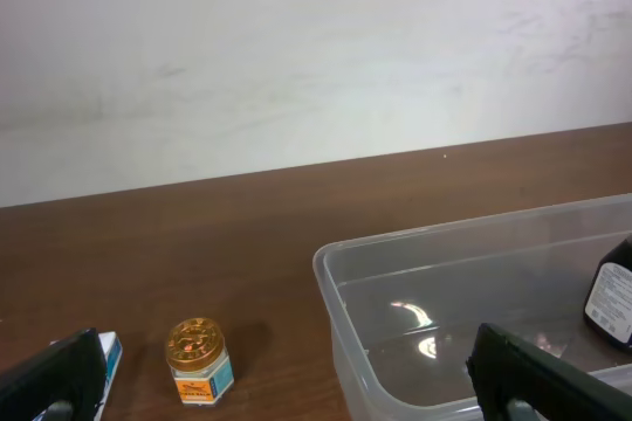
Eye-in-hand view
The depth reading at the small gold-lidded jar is twenty-five centimetres.
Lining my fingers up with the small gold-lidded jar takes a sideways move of six centimetres to the left.
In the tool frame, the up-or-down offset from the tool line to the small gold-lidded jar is twelve centimetres down.
